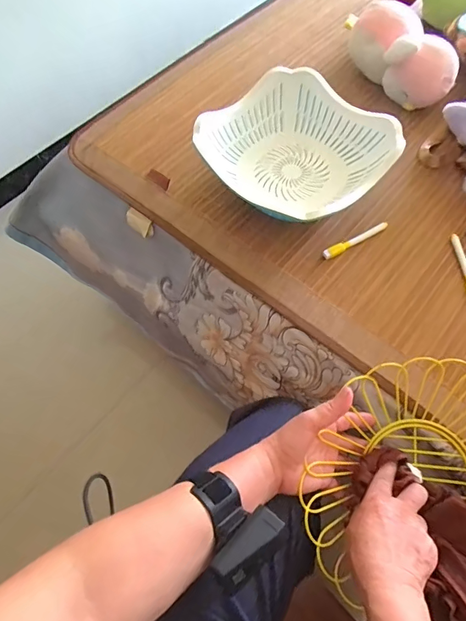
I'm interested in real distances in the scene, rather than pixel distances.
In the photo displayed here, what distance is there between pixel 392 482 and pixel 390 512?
4.7 cm

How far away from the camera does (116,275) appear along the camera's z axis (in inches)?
28.93

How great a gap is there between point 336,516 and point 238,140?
0.573m

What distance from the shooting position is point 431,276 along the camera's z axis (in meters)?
0.570

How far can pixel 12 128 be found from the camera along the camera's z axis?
1.156 metres

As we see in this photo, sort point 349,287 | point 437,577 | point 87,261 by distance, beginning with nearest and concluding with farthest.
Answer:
1. point 437,577
2. point 349,287
3. point 87,261

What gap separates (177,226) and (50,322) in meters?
0.979

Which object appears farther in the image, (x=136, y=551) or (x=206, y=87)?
(x=206, y=87)

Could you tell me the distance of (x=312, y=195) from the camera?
62.7cm

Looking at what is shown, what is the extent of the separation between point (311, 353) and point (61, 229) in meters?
0.555

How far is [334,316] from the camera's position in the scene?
542 millimetres

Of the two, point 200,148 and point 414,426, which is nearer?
point 414,426

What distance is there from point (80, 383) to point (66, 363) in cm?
9.7

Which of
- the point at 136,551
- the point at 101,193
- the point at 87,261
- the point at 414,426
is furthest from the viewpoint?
the point at 87,261

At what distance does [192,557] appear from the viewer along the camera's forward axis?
32.7 centimetres

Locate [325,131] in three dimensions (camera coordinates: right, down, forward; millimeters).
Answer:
(156, -303, 666)

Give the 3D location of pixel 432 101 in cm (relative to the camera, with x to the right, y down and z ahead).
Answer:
(35.2, -36.9, 69.6)

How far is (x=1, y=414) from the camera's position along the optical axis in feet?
4.334

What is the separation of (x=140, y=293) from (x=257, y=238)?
24.4 centimetres

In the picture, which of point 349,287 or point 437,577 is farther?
point 349,287

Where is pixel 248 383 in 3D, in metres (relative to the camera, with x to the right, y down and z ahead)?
(0.025, 0.117, 0.632)

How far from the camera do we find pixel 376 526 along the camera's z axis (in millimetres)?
398

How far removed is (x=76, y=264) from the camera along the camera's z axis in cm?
81.6
